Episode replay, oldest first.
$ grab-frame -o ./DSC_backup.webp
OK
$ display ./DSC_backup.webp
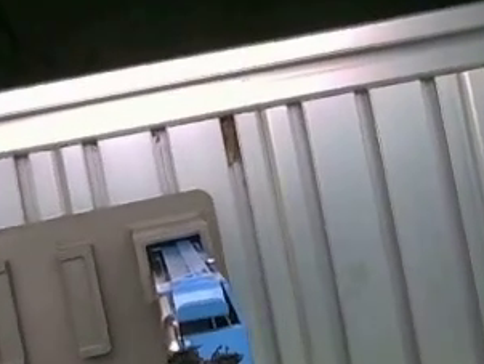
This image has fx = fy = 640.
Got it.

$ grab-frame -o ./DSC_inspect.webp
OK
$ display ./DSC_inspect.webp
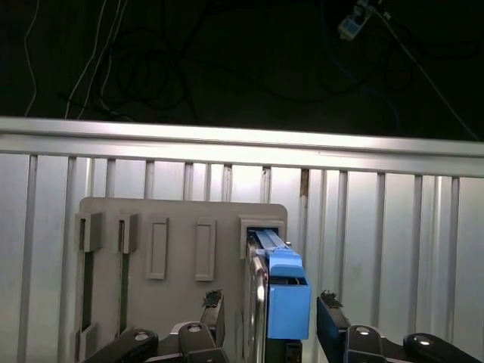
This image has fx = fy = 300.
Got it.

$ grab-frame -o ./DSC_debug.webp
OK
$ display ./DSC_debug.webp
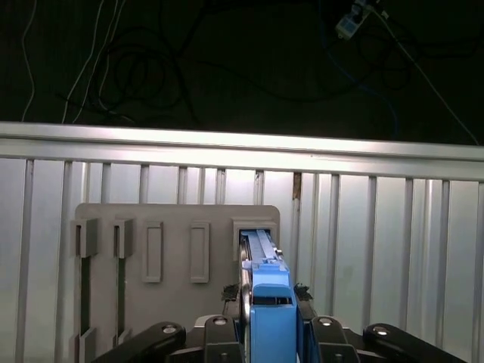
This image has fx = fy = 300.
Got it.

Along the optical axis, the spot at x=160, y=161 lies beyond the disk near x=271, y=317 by 0.179 metres.
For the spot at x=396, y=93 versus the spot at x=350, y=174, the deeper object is the spot at x=396, y=93.
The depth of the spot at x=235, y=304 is 0.138 metres.
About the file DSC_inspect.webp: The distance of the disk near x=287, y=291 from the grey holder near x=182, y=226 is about 0.169 metres.
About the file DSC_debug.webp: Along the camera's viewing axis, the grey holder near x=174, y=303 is 0.299 metres out.
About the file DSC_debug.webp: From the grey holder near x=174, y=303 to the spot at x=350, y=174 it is 0.223 metres.
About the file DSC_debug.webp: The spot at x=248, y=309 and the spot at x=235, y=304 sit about 0.007 metres from each other.
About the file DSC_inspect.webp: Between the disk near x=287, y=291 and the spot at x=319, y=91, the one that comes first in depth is the disk near x=287, y=291.
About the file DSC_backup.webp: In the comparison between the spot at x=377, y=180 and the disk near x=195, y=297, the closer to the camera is the disk near x=195, y=297.
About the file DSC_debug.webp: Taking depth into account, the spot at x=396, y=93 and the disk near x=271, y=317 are 1.224 metres apart.
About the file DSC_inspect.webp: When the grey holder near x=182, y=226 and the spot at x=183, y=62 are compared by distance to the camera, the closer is the grey holder near x=182, y=226.
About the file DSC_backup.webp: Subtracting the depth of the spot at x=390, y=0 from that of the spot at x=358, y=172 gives -0.845 metres.
